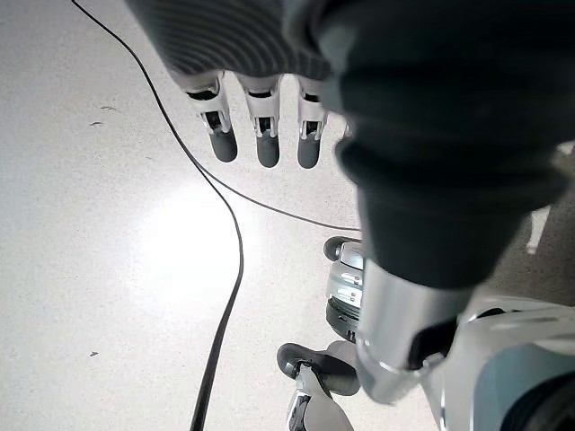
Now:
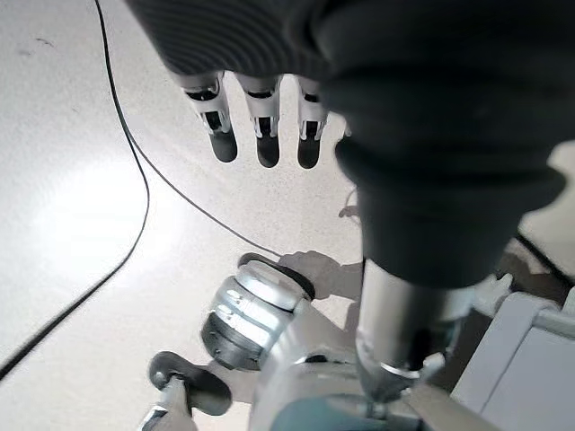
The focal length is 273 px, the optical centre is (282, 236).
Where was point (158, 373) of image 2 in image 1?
[288, 364]
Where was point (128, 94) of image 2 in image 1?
[185, 128]
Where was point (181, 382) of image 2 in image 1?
[310, 368]
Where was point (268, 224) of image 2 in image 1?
[342, 203]
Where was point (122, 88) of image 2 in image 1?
[179, 124]
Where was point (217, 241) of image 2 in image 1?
[300, 234]
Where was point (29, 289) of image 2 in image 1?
[163, 317]
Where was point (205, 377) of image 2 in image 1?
[328, 361]
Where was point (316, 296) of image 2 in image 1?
hidden
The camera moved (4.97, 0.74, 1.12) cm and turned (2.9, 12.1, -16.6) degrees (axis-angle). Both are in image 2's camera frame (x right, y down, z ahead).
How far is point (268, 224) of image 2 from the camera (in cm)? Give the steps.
Match in image 1: (342, 203)
Lens distortion: small
With the camera's turn undone = (342, 203) rotated by (-2.9, -12.1, 16.6) degrees = (289, 227)
Parallax in x = 289 - 268 = 21 px
Pixels from centre = 289 - 282 = 7 px
Depth = (focal length * move right - pixels from centre * move ahead) / parallax = (273 * 4.97 - 7 * 1.12) / 21 = (1356.81 - 7.84) / 21 = 1348.97 / 21 = 64.2 cm
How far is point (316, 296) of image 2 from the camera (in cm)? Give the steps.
Match in image 1: hidden, so can't triangulate
Depth ~ 65.6 cm
